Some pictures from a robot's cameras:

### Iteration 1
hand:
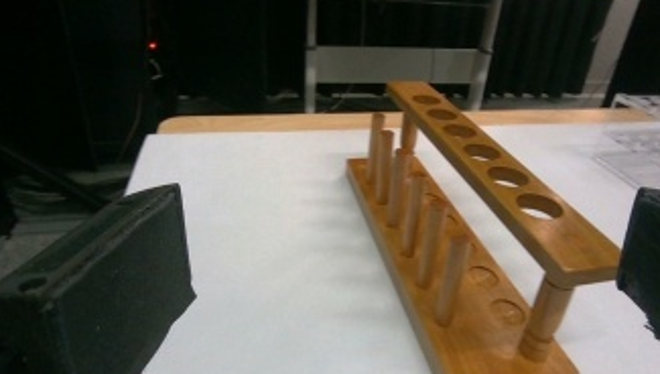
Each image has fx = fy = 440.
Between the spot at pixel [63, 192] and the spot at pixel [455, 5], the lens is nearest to the spot at pixel [63, 192].

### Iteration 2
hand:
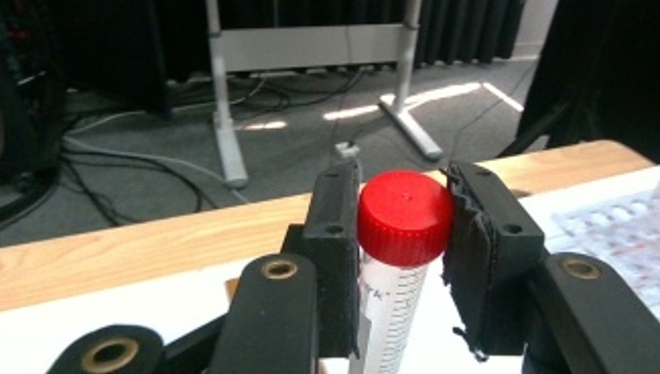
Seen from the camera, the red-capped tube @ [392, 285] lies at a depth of 0.3 feet.

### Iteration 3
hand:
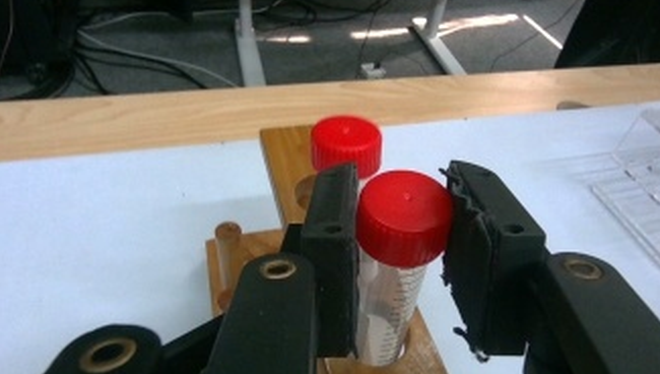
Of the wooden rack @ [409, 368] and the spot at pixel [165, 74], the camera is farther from the spot at pixel [165, 74].
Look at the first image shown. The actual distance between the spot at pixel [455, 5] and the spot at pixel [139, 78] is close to 4.9 feet.

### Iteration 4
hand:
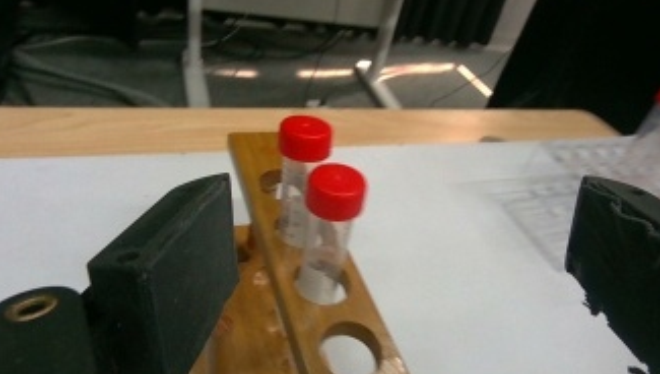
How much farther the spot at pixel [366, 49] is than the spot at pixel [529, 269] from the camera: 6.2 feet.

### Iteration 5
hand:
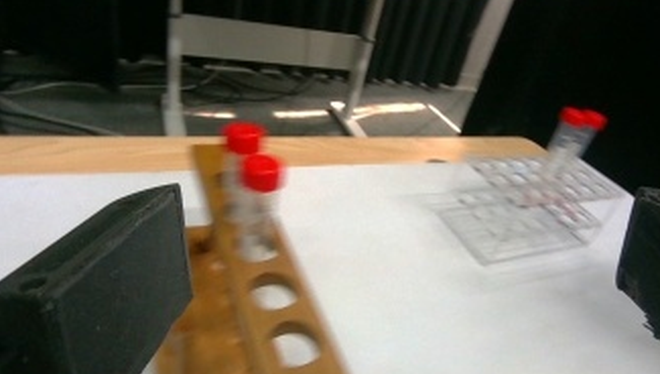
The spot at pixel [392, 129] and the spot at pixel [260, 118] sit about 2.1 feet from each other.
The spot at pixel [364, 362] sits 0.9 feet from the camera.
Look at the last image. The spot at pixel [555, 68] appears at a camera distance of 4.6 feet.
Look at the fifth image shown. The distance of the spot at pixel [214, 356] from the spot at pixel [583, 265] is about 1.2 feet.

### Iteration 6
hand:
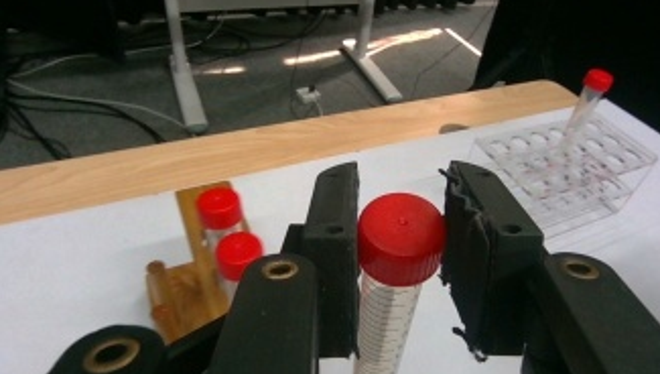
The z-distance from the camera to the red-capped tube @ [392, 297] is 0.3 feet.
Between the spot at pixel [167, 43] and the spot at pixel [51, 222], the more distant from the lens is the spot at pixel [167, 43].
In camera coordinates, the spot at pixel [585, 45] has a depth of 4.4 feet.
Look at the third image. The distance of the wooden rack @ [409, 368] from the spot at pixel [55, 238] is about 0.7 feet.
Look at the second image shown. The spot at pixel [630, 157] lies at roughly 1.9 feet from the camera.
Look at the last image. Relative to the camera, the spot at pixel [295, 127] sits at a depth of 1.7 feet.
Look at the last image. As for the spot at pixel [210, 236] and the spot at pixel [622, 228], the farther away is the spot at pixel [622, 228].
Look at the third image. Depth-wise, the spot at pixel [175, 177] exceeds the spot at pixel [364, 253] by 0.7 feet.
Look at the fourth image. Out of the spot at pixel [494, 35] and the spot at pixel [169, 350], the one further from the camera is the spot at pixel [494, 35].
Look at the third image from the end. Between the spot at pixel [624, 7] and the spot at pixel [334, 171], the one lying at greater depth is the spot at pixel [624, 7].
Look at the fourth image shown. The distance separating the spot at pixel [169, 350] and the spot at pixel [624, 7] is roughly 5.1 feet.
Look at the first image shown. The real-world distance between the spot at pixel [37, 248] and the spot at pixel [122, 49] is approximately 2.0 feet.
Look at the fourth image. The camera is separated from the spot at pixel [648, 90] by 3.8 feet.
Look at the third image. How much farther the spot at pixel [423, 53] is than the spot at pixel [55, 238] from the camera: 4.9 feet.
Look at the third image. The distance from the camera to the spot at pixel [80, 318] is 0.7 feet.
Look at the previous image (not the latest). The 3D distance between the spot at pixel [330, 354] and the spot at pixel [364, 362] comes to 0.4 feet.
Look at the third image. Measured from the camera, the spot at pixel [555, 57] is 6.0 feet away.
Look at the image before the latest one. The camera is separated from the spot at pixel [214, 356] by 0.8 feet.
